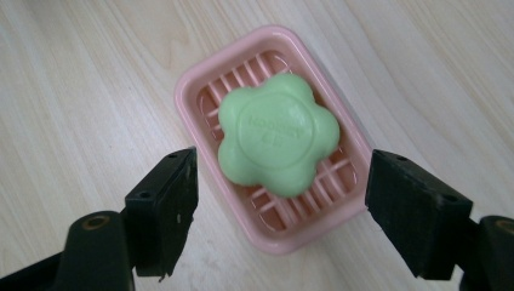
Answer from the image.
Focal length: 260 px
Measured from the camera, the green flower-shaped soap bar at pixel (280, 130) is 13.0 cm away.
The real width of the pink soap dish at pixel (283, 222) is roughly 8.4 cm.
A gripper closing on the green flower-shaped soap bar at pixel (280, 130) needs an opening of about 5.7 cm.
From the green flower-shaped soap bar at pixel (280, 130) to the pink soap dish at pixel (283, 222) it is 6.0 cm.
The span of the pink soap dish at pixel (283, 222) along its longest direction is 11.9 cm.
